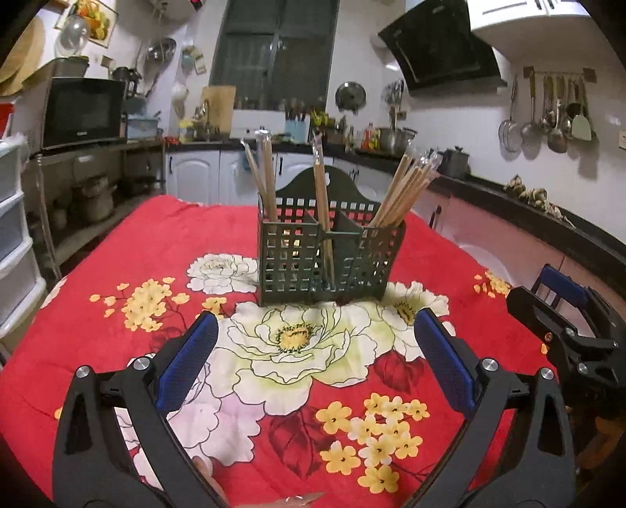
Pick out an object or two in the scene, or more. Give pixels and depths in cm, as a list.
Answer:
- dark green utensil basket (331, 258): 28.0 cm
- red floral cloth (157, 250): 34.6 cm

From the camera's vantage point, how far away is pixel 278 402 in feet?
0.531

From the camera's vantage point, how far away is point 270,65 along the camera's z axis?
6.004 ft

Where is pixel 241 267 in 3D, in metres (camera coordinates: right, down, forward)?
(-0.103, 0.028, 0.339)

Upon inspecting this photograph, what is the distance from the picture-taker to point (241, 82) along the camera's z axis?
72.92 inches

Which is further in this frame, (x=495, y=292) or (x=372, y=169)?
(x=372, y=169)

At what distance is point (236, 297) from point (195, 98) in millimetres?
2236

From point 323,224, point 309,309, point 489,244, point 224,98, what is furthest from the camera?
point 224,98

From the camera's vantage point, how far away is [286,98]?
1.949m

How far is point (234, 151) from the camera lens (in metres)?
1.519

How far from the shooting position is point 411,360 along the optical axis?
0.216 m

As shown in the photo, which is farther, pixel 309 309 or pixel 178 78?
pixel 178 78

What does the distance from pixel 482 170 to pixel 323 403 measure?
131.0 cm

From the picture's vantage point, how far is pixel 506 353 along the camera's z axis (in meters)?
0.212

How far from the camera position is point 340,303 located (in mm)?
300

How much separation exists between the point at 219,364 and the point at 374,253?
0.702 feet

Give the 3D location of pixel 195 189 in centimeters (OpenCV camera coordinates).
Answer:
(-84.7, -43.1, 156.7)

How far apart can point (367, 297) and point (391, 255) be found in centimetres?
6.5
